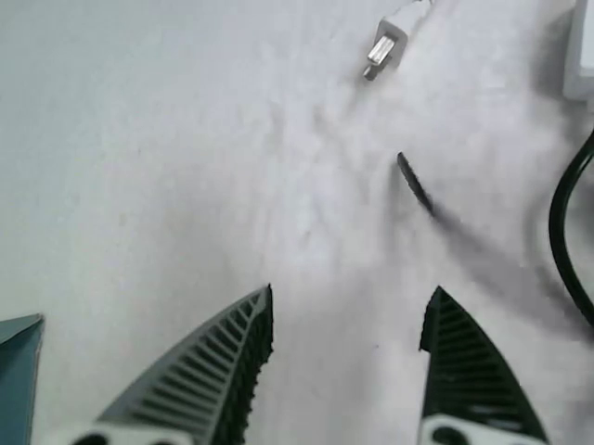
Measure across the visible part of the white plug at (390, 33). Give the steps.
Actual size ≈ 1.2 cm
Edges: (378, 27), (407, 43)
Size in pixels = √((407 − 378)² + (43 − 27)²) = 33 px
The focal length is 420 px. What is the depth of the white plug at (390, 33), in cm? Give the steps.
Depth = focal length × actual size ÷ size in pixels = 420 × 1.2 ÷ 33 = 15.3 cm
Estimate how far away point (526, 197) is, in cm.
14.0
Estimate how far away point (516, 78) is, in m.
0.150
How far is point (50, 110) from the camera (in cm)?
21.8
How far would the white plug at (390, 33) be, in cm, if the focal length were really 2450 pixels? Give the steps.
Depth = focal length × actual size ÷ size in pixels = 2450 × 1.2 ÷ 33 = 89.1 cm
